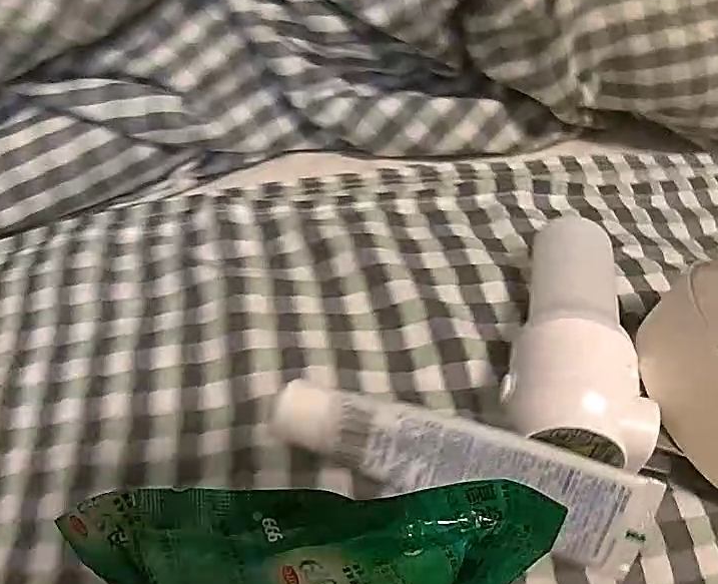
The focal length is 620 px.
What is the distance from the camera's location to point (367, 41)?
30.3cm

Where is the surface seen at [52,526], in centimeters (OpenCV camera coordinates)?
(-9.7, 7.1, 16.8)

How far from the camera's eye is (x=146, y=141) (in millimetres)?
294

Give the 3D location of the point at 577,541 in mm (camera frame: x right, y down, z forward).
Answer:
(64, 68, 158)

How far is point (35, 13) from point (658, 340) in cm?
27.7

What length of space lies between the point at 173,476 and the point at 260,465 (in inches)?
1.13

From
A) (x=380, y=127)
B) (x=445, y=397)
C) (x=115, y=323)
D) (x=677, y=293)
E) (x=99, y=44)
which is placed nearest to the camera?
(x=677, y=293)

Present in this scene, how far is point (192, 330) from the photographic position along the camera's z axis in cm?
22.9

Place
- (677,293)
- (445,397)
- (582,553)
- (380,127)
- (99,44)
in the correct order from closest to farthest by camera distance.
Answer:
(582,553) < (677,293) < (445,397) < (99,44) < (380,127)

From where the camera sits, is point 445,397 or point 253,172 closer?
point 445,397

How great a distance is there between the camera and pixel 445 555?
0.089m

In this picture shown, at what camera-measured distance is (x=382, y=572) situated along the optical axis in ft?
0.281

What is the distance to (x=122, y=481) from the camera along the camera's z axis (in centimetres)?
18.1

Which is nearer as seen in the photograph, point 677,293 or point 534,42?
point 677,293

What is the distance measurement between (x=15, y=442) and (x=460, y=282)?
0.589 ft

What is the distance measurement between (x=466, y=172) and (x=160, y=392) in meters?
0.178

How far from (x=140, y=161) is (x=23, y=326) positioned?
4.14 inches

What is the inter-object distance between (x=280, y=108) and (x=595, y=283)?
189 millimetres

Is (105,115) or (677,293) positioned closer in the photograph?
(677,293)

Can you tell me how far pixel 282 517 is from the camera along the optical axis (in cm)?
9.6

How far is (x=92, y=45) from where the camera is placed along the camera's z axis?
0.873ft

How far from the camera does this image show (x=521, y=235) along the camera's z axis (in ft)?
0.873

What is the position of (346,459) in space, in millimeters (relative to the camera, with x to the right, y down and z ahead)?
(-3, 50, 180)
